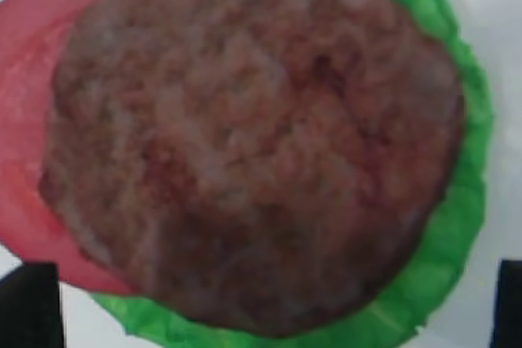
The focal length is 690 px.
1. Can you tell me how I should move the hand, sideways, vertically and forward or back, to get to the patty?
Left 0.2 inches, then up 1.0 inches, then forward 1.1 inches
